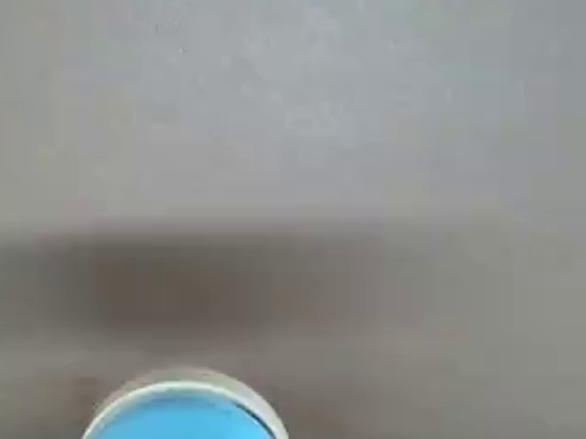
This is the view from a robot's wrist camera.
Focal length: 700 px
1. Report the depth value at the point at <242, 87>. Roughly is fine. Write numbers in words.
nineteen centimetres
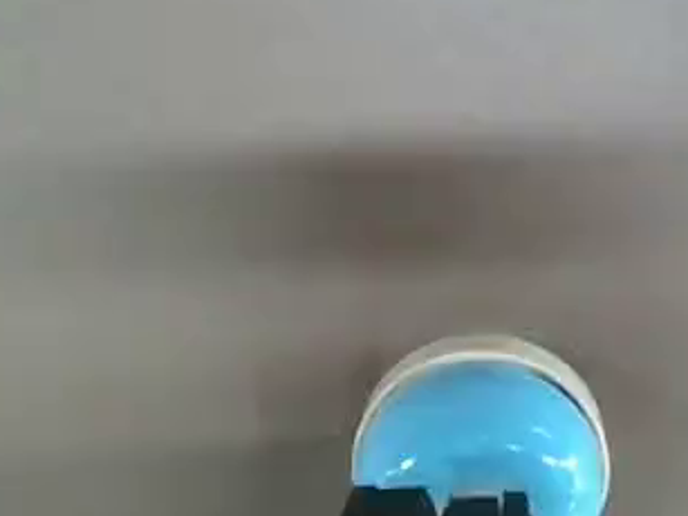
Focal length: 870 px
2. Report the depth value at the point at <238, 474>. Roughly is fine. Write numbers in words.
twenty-three centimetres
